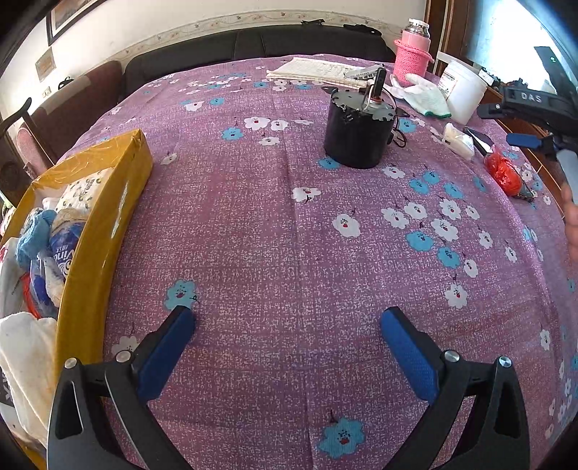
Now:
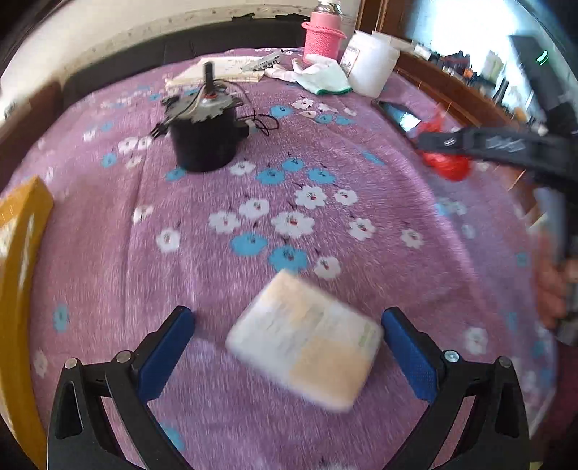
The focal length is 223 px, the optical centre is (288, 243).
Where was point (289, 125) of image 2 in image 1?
[416, 141]
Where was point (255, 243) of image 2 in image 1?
[425, 240]
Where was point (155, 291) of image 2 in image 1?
[342, 275]
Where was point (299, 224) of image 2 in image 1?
[448, 230]
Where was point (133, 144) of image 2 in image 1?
[264, 124]
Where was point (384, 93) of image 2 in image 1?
[470, 121]
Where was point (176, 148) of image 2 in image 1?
[332, 139]
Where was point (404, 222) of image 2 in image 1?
[505, 241]
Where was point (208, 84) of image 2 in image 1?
[377, 87]
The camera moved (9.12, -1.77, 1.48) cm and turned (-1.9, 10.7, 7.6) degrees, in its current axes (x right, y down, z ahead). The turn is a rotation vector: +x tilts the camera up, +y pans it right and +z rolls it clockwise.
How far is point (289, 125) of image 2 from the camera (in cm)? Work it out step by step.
Same point in image 1: (416, 141)
Lens distortion: too large to triangulate
Depth ≈ 22.0 cm
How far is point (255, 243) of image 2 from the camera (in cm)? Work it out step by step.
Same point in image 1: (425, 240)
Lens distortion: too large to triangulate
Depth ≈ 14.1 cm
